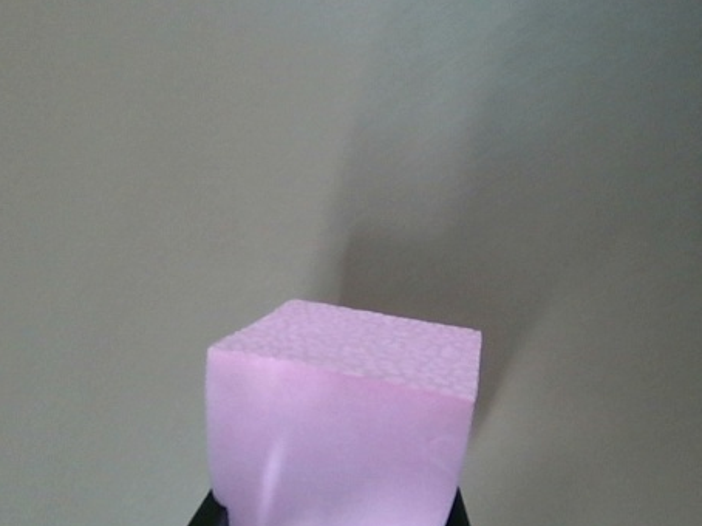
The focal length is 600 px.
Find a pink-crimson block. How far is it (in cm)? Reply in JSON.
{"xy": [342, 407], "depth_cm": 12.7}
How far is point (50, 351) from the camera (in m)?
0.24
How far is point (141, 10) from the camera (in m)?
0.22
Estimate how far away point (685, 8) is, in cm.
20.5
